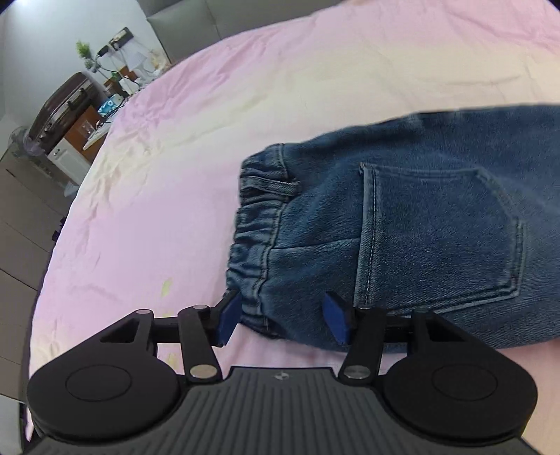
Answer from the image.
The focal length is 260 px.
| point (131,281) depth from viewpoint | 0.295 meters |
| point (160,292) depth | 0.267 meters |
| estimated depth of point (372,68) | 0.341 meters |
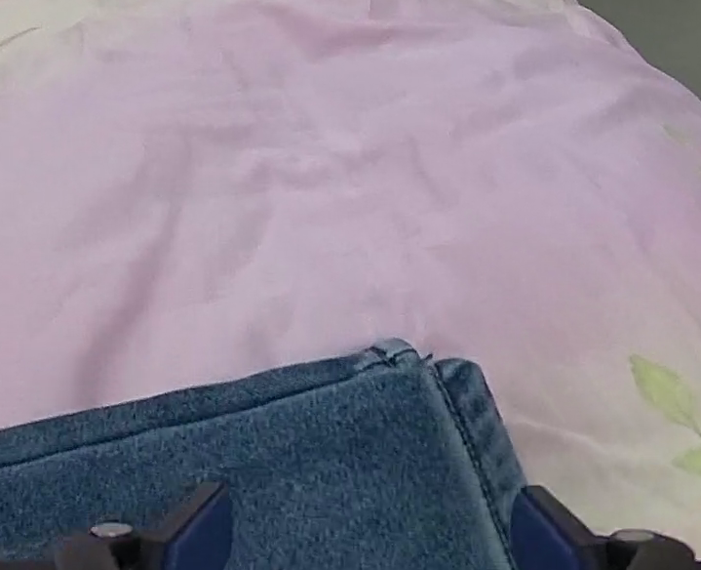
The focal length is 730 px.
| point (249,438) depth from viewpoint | 0.213 meters |
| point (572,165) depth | 0.298 meters |
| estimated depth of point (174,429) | 0.216 meters |
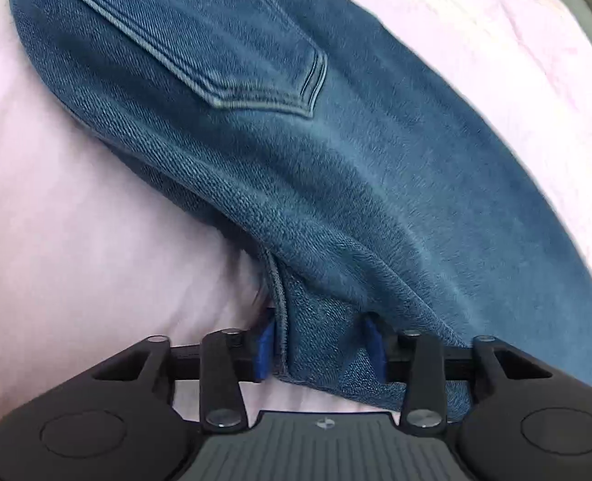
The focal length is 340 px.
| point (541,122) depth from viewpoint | 0.410 meters |
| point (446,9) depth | 0.359 meters |
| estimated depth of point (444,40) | 0.312 meters |
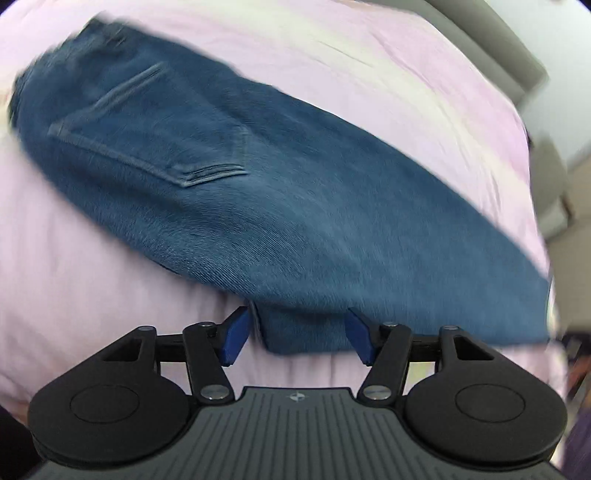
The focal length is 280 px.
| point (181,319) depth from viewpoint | 0.167 meters |
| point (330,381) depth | 0.202 meters |
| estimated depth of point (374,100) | 0.410 meters |
